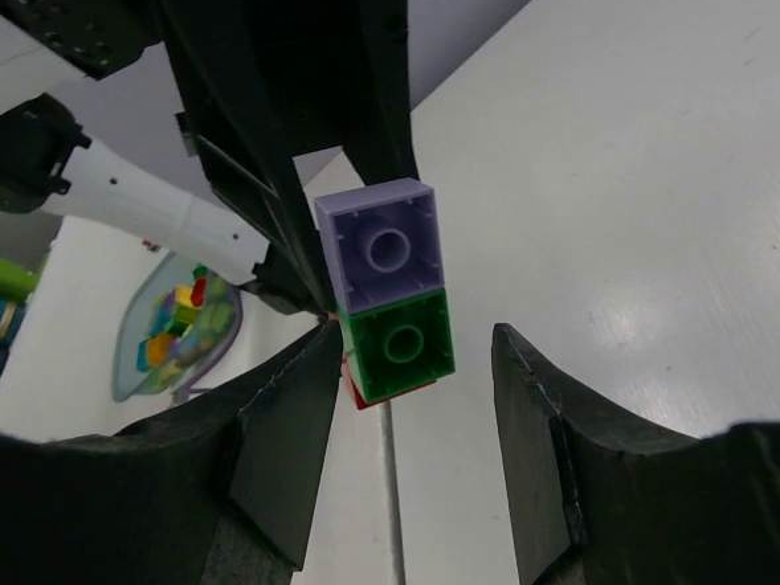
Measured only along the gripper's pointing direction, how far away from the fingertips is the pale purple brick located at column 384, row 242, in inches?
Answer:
0.8
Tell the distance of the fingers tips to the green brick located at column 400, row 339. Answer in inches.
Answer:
0.6
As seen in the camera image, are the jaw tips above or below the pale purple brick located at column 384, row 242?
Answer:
below
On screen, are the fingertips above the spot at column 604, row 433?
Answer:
yes
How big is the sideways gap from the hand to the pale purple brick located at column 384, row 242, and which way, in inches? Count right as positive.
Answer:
-0.4
